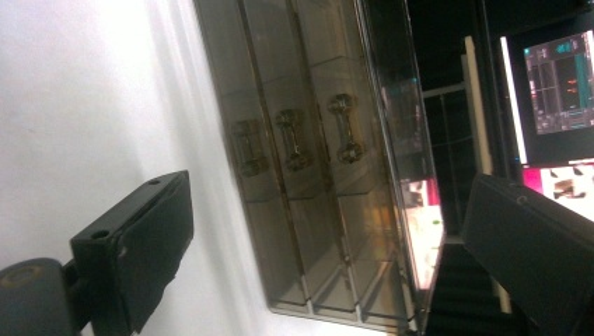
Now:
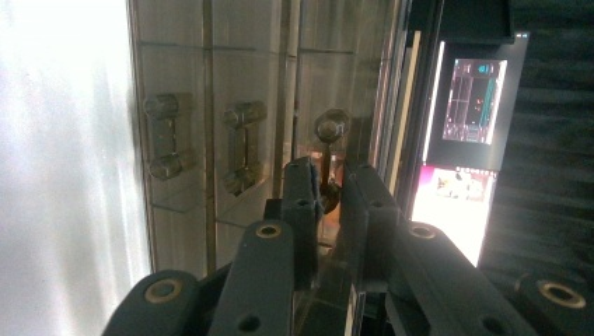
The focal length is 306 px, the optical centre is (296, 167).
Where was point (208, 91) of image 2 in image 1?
[264, 111]
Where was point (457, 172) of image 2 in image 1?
[573, 167]
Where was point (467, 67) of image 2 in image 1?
[542, 53]
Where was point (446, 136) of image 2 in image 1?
[542, 130]
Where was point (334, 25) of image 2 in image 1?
[326, 44]
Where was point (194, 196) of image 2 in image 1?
[270, 185]
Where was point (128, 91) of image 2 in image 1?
[219, 126]
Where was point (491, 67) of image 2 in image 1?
[572, 43]
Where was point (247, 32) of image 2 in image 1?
[278, 67]
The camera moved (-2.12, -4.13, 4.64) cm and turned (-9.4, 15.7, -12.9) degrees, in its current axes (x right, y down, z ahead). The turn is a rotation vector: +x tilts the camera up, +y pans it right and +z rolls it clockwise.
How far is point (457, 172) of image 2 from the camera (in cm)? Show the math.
In image 1: (573, 167)
Lens distortion: small
Without the rotation = (573, 167) rotated by (9.4, -15.7, 12.9) degrees = (448, 164)
Shift in x = 448 - 457 = -9 px, too small to triangulate
Estimated depth ≈ 168.3 cm
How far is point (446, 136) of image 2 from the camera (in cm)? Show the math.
In image 1: (542, 130)
Lens distortion: small
Without the rotation = (542, 130) rotated by (9.4, -15.7, 12.9) degrees = (437, 128)
Shift in x = 437 - 446 = -9 px, too small to triangulate
Estimated depth ≈ 157.8 cm
